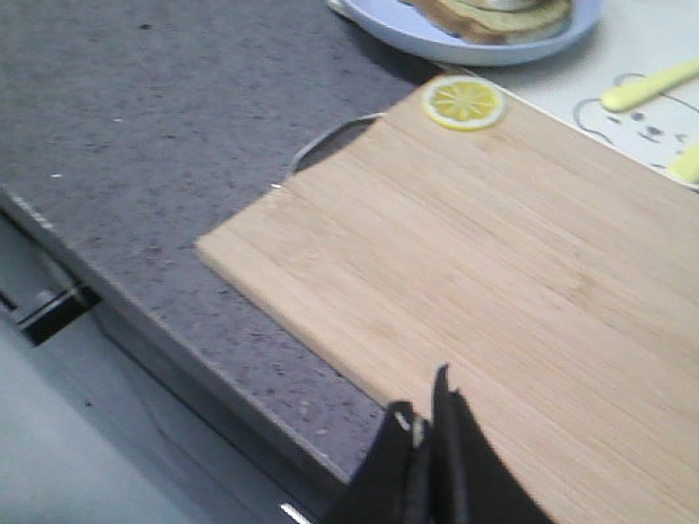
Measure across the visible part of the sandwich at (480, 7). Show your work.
Actual span ≈ 12.4 cm
Endpoints: (415, 7), (570, 7)
Apparent span = 570 − 415 = 155 px
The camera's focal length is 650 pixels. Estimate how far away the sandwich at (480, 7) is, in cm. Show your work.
Depth = focal length × actual span ÷ apparent span = 650 × 12.4 ÷ 155 = 52.0 cm
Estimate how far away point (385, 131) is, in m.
0.436
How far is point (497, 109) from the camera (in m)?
0.452
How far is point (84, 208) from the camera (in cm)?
40.1
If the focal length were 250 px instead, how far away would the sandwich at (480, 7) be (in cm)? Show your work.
Depth = focal length × actual span ÷ apparent span = 250 × 12.4 ÷ 155 = 20.0 cm
